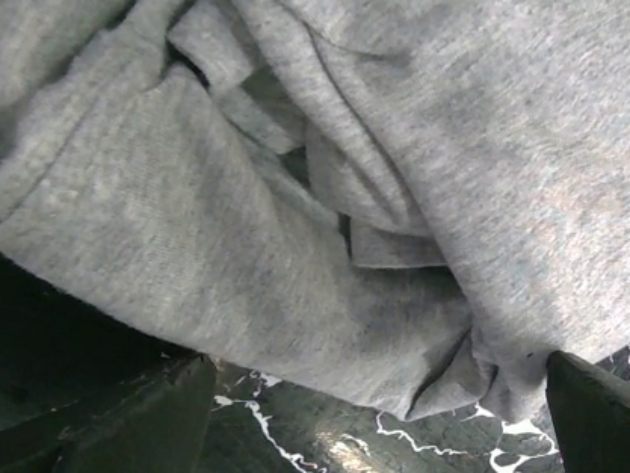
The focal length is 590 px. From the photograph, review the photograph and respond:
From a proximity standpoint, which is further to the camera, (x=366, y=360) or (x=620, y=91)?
(x=366, y=360)

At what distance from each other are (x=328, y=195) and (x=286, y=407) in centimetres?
6.8

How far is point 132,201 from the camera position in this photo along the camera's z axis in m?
0.110

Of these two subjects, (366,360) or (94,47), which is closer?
(94,47)

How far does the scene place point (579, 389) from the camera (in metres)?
0.118

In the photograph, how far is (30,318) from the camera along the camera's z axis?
135 millimetres

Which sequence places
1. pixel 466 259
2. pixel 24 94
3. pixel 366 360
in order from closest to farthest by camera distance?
pixel 24 94
pixel 466 259
pixel 366 360

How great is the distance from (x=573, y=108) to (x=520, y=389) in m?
0.069

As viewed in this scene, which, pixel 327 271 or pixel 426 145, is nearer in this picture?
pixel 426 145

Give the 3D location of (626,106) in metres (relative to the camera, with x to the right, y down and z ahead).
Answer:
(0.069, -0.029, 0.125)

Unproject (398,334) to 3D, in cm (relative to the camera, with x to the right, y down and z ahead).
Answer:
(2.2, 2.6, 15.5)

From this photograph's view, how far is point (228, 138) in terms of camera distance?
11.9 centimetres

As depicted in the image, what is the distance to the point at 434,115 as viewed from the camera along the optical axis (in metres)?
0.116

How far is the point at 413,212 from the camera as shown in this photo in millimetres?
126

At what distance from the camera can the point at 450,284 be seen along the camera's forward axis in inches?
6.30

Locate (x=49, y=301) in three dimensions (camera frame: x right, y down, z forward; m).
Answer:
(-0.058, 0.015, 0.135)

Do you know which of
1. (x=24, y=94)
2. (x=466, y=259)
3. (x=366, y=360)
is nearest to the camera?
(x=24, y=94)

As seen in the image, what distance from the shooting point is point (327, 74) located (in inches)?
4.56

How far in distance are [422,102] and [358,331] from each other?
0.200ft

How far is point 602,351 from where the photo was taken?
5.85 inches

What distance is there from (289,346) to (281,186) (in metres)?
0.037

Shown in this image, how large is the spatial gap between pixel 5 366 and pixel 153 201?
0.057 metres

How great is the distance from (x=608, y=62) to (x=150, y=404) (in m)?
0.116
